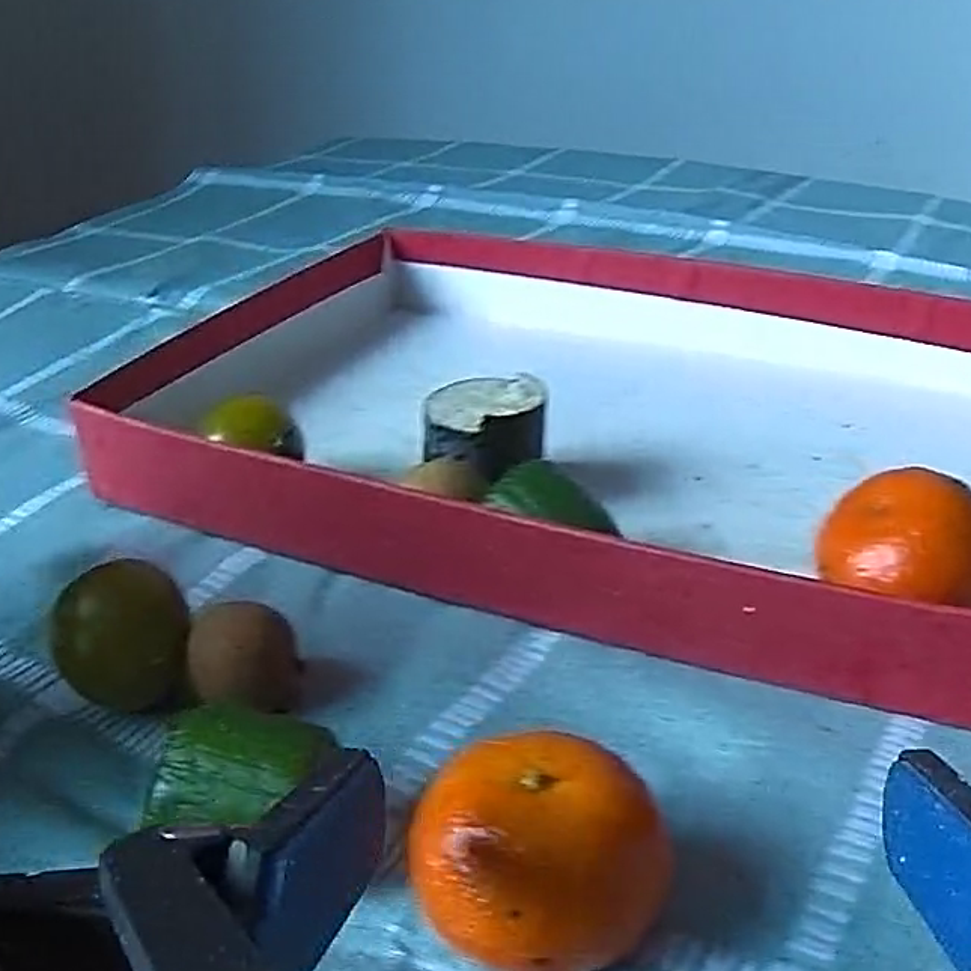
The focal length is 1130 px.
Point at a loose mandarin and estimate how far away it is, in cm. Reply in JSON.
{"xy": [538, 851], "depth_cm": 17.1}
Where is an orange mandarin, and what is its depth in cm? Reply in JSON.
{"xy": [905, 535], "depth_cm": 25.3}
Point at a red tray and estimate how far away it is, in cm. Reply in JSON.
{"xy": [646, 604], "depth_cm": 25.6}
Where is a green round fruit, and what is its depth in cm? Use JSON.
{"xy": [121, 630], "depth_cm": 22.9}
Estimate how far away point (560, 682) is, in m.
0.258
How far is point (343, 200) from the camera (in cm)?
65.4
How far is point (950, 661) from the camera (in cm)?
23.2
